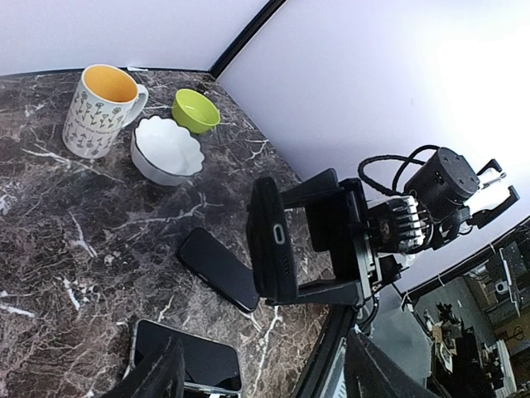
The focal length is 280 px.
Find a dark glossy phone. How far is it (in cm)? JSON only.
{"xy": [204, 256], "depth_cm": 42.4}
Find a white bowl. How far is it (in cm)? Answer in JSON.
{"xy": [166, 155], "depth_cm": 49.0}
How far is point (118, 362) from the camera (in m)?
0.256
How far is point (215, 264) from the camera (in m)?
0.428
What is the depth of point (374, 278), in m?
0.235
